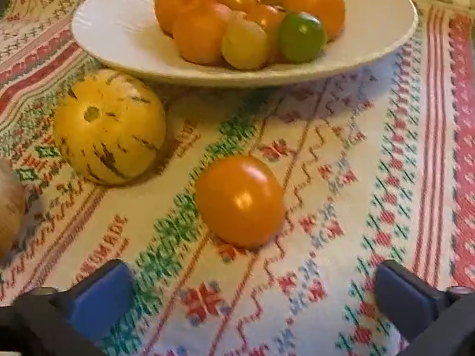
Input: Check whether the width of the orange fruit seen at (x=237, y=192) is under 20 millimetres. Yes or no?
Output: no
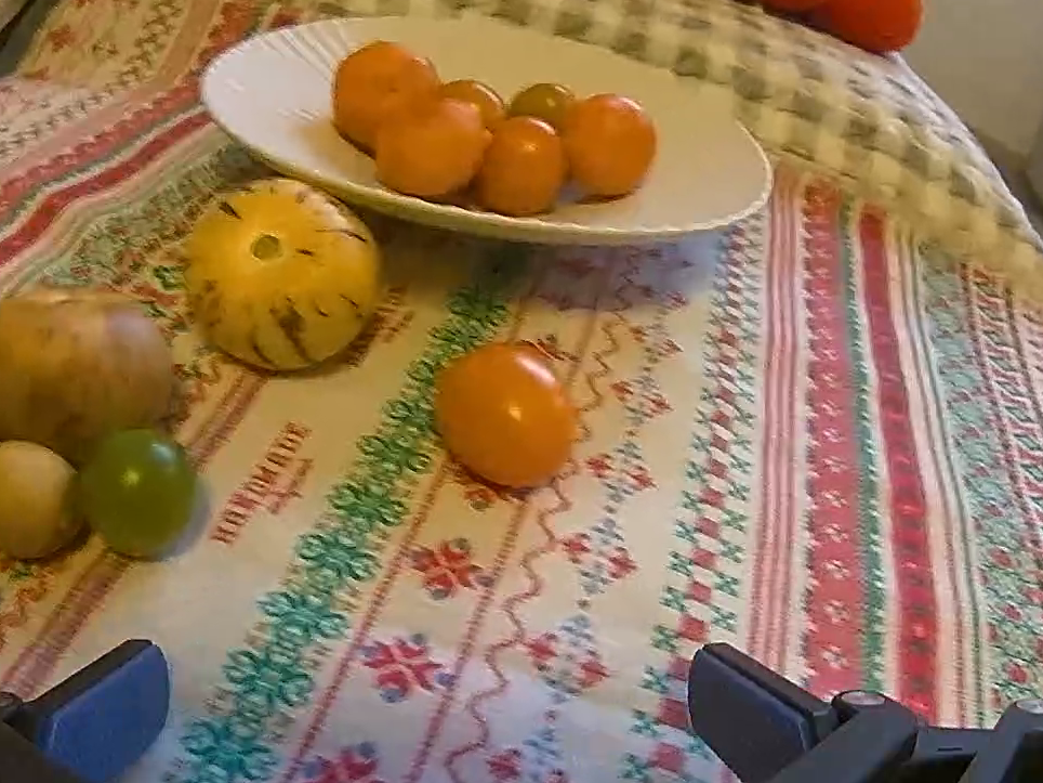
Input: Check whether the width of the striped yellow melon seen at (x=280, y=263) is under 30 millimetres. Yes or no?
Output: no
